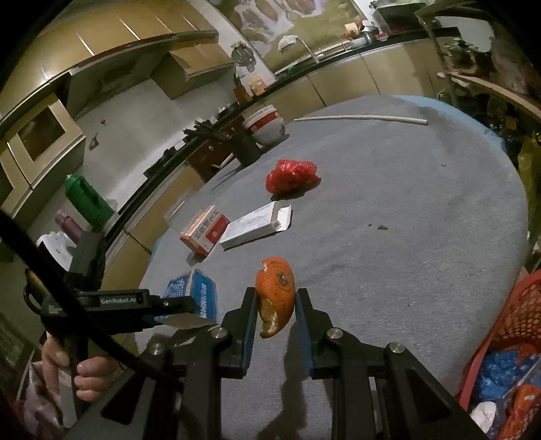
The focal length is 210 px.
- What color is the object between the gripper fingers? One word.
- Orange
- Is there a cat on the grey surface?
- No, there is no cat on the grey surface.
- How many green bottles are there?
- One green bottle
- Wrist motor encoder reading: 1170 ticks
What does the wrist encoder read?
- 1170 ticks
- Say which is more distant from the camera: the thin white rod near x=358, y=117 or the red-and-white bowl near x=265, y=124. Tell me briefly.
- I'd go with the red-and-white bowl.
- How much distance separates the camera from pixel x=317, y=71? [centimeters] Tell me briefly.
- 103.8 centimetres from the camera.
